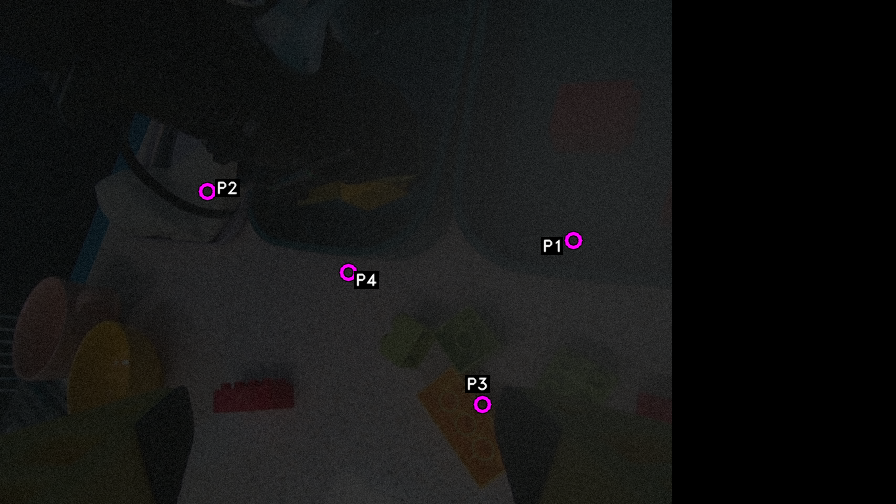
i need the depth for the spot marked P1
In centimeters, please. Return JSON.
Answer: {"value_cm": 25.8}
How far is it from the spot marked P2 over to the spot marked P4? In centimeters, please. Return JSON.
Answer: {"value_cm": 19.3}
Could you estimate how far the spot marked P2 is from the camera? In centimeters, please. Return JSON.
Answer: {"value_cm": 43.8}
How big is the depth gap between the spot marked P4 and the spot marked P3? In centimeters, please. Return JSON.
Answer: {"value_cm": 10.2}
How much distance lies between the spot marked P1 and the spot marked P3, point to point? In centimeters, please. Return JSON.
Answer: {"value_cm": 11.7}
